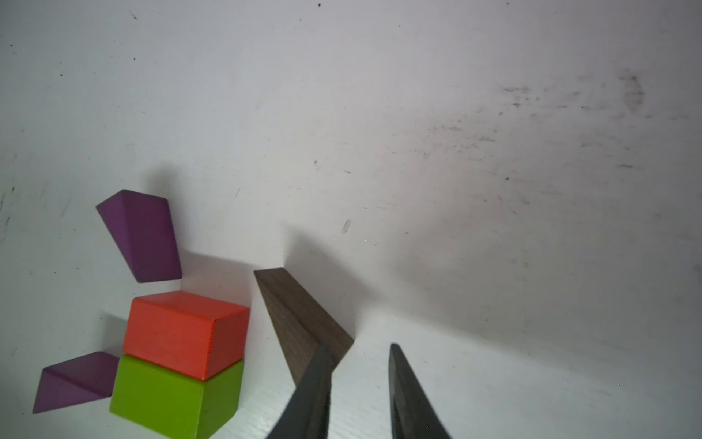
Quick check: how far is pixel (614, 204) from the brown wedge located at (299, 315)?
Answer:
It comes to 158mm.
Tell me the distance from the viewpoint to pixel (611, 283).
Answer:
Maybe 112mm.
